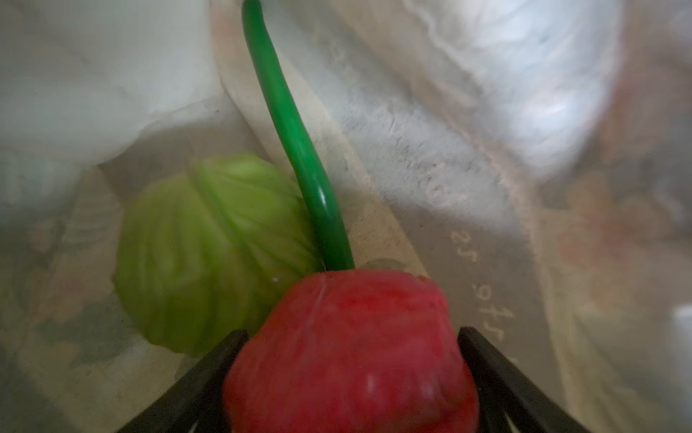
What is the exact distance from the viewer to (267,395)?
0.064m

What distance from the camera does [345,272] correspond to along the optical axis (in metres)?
0.094

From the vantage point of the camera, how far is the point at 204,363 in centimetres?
7.4

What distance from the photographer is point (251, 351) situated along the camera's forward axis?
0.076 metres

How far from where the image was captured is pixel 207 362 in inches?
2.94

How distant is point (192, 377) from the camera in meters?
0.069

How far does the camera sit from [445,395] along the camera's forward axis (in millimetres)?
68

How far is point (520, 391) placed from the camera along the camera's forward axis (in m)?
0.064

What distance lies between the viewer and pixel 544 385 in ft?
0.383
